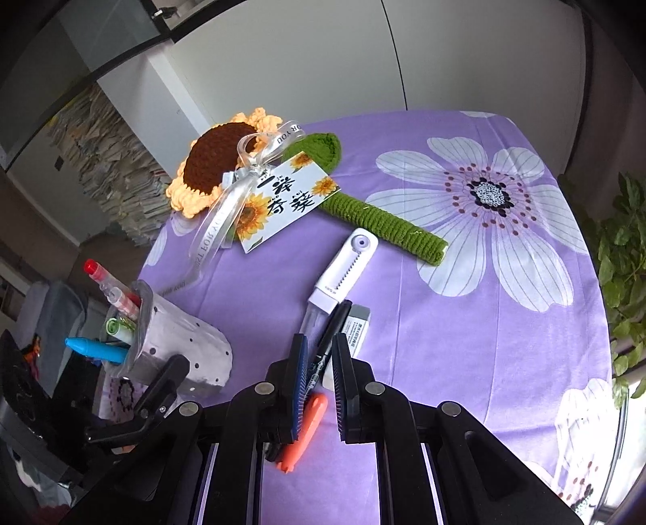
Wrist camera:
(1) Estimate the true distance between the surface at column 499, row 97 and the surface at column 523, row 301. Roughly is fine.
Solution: I'd say 56 centimetres.
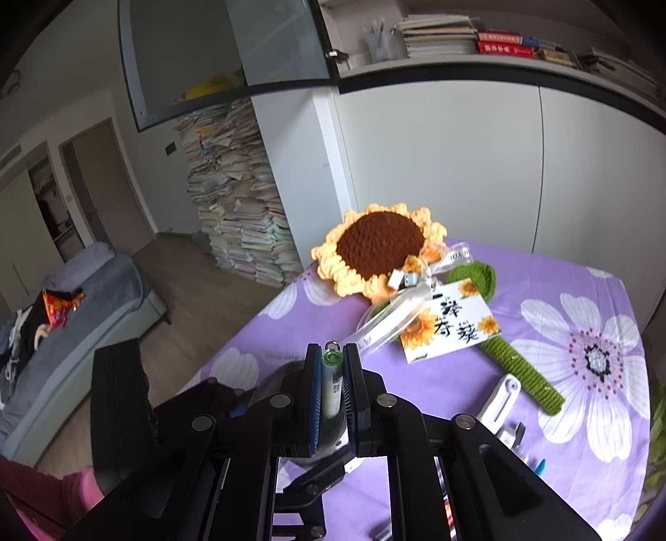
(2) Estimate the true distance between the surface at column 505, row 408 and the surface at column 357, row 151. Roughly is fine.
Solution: I'd say 66 centimetres.
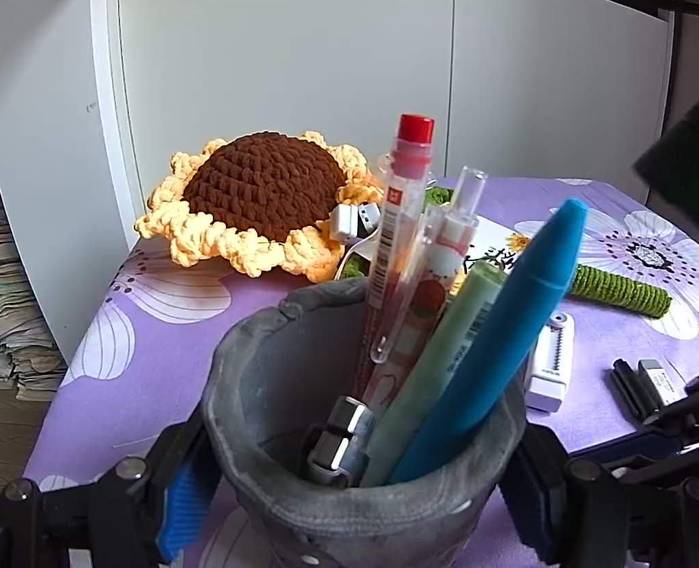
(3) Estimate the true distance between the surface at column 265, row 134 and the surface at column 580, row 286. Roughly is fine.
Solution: I'd say 27 centimetres.
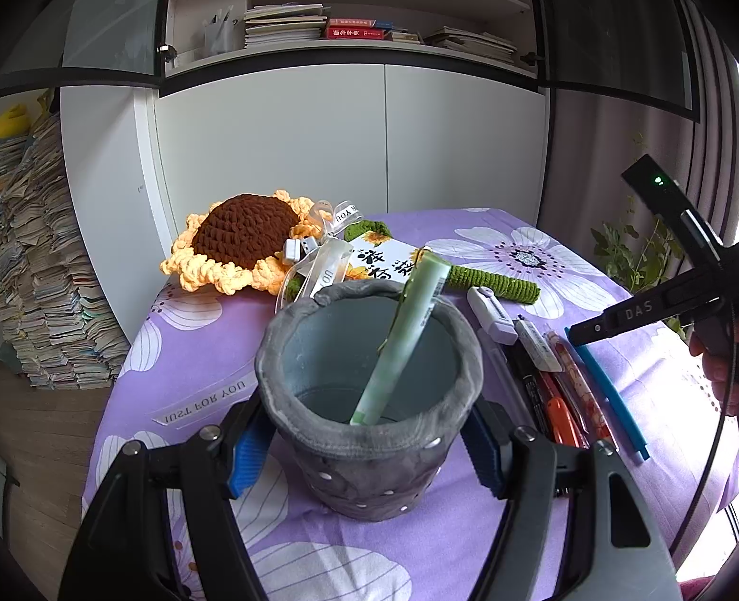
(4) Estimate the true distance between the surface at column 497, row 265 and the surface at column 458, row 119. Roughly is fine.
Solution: I'd say 49 centimetres.
